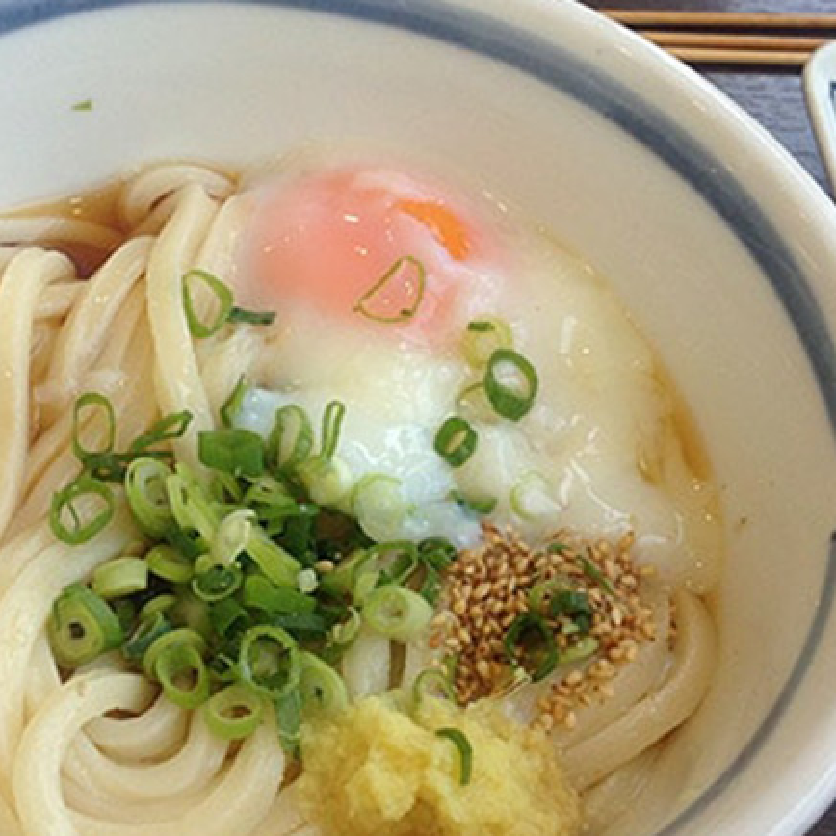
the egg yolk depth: 0.376 m
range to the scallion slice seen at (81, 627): 0.336 m
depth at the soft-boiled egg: 0.365 m
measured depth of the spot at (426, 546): 0.350 m
